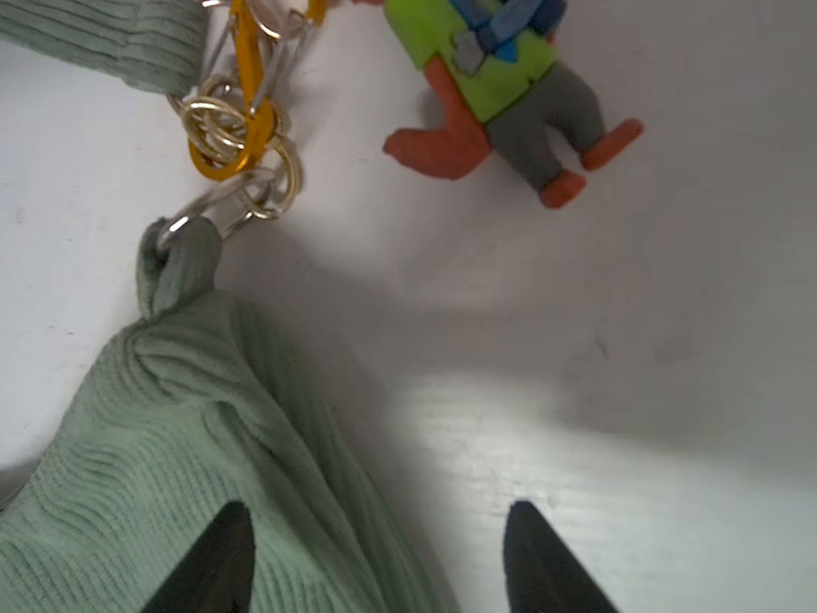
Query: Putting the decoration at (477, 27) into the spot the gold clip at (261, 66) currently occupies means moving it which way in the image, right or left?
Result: left
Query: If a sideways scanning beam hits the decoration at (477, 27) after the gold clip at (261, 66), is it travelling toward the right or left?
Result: right
